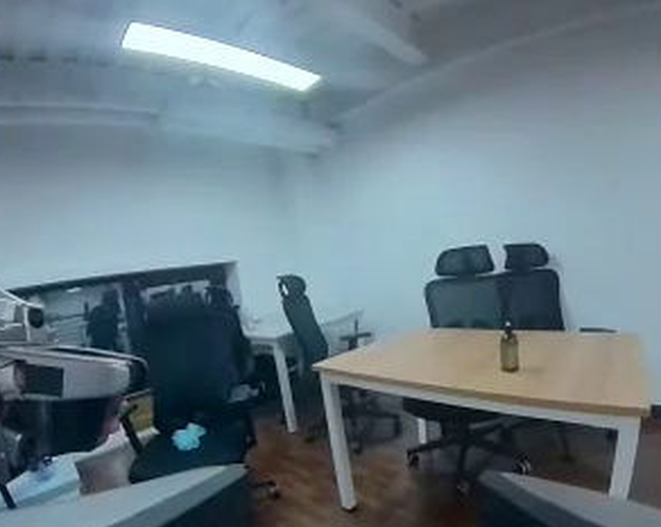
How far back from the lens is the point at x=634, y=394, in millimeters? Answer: 505 millimeters
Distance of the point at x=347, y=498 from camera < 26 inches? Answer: no
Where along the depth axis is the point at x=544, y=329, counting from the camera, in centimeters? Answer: 152.3 centimeters
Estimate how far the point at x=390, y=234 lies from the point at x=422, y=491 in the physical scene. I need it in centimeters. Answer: 167.0 centimeters
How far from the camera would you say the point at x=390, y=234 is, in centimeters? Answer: 237.5 centimeters
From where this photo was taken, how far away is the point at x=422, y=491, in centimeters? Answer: 113.5 centimeters
